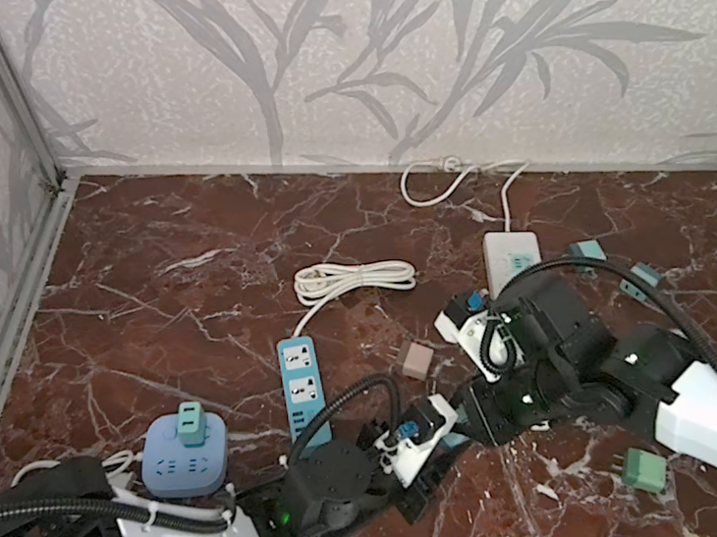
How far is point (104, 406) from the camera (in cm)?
97.1
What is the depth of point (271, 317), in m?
1.060
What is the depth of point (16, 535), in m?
0.480
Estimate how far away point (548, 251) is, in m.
1.136
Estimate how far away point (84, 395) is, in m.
0.984
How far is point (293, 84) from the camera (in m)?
1.161
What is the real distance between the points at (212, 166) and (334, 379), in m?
0.492
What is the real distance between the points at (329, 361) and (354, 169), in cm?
39.7
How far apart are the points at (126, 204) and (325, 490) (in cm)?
74.7
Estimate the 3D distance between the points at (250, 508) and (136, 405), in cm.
37.6
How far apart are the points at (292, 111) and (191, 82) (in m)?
0.168
